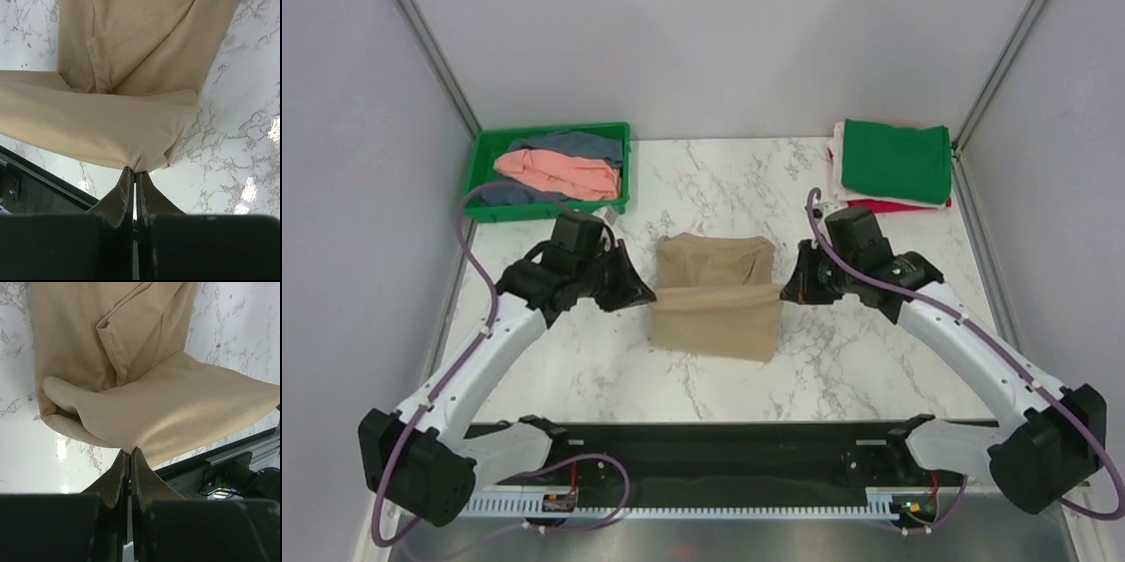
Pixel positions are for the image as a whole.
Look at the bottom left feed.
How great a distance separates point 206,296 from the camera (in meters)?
0.371

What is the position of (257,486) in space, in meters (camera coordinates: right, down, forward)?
(0.253, 0.139, 0.495)

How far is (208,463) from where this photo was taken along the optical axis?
1.749 feet

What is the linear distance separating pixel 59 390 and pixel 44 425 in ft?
0.233

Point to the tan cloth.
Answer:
(164, 404)

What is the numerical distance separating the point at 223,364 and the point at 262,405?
0.838ft

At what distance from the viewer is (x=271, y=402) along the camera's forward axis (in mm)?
231

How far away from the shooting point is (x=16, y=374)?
0.808ft

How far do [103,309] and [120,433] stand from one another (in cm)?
18.7

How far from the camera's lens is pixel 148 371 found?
0.328 metres

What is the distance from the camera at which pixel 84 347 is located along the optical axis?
10.76 inches

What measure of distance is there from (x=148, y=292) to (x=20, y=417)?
0.225 meters

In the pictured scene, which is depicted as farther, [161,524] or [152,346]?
[152,346]

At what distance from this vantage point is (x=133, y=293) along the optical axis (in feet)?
0.937

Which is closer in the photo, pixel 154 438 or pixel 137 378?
pixel 154 438

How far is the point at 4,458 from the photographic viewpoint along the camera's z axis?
0.267 meters

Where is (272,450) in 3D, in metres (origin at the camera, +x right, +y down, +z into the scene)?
(0.428, 0.093, 0.745)

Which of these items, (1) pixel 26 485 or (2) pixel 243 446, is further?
(2) pixel 243 446
